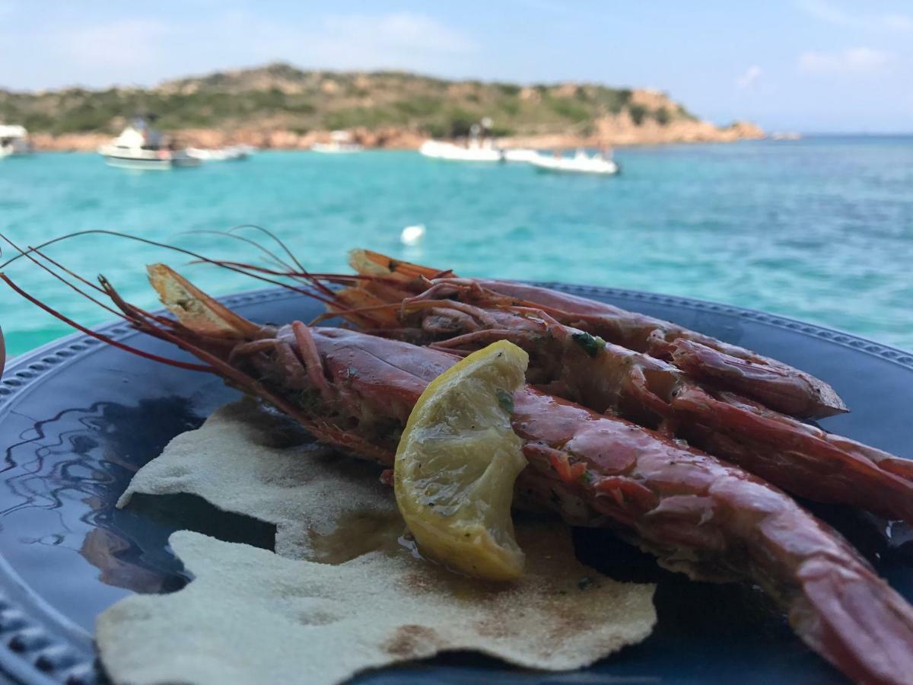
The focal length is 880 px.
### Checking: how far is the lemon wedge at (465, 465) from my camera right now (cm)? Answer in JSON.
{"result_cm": 21.7}

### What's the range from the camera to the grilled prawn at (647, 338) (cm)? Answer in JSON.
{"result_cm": 24.4}

